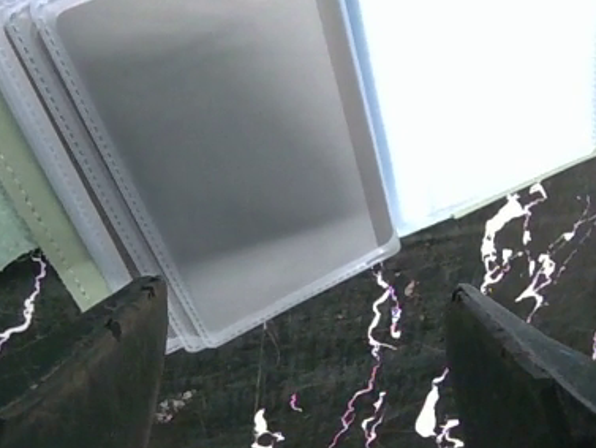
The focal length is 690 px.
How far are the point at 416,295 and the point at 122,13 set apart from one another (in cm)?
12.9

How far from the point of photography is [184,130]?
14.3 cm

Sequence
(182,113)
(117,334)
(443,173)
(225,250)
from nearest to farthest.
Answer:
(117,334)
(182,113)
(225,250)
(443,173)

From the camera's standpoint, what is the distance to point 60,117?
136 mm

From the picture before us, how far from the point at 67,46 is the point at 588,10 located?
0.13m

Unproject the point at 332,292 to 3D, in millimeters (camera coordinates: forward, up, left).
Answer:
(202, -20, -10)

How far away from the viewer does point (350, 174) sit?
16.3 cm

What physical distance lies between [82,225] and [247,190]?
0.122ft

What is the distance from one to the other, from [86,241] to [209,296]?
1.25 inches

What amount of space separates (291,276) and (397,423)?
0.336 feet

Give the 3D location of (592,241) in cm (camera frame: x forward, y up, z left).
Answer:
(23.3, -0.6, -10.1)

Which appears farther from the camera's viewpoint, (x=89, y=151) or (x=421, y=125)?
(x=421, y=125)

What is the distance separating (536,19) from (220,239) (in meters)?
0.09

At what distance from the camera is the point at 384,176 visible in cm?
17.6

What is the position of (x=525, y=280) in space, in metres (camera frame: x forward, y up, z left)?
(0.231, -0.019, -0.078)

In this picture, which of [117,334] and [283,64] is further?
[283,64]

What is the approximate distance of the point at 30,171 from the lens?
149 millimetres

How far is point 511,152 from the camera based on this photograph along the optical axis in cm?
18.6

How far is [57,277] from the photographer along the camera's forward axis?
0.17 metres

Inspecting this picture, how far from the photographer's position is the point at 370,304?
0.690 feet

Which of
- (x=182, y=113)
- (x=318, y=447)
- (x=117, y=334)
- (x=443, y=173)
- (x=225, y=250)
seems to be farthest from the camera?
(x=318, y=447)

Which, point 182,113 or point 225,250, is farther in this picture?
point 225,250

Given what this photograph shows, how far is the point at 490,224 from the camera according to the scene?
0.21m
